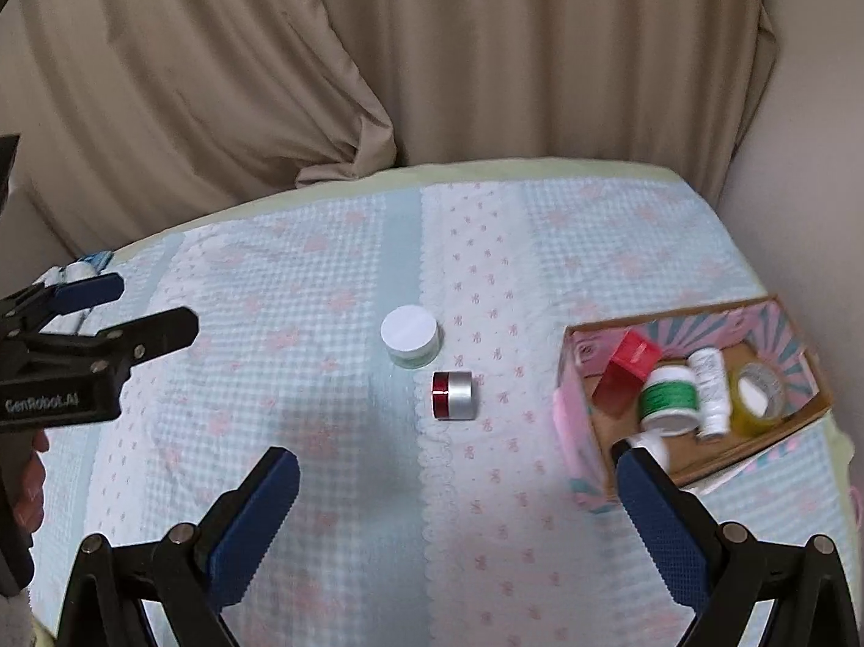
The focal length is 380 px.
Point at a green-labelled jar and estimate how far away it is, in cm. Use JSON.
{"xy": [669, 398], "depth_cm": 33.2}
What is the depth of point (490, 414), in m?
0.413
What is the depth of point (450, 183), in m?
0.684
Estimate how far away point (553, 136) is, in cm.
76.3
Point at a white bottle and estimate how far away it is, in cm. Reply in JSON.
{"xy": [711, 390], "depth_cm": 34.9}
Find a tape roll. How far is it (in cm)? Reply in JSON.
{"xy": [757, 396], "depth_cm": 35.3}
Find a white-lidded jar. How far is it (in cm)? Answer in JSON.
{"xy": [410, 337], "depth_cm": 43.8}
